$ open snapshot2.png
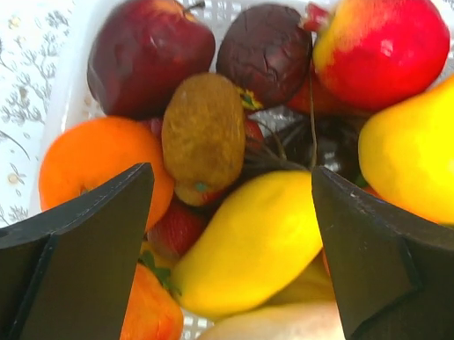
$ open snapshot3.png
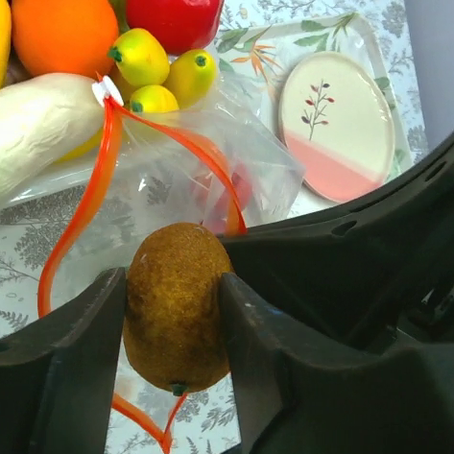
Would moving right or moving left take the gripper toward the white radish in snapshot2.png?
right

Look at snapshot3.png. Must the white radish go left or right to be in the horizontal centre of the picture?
right

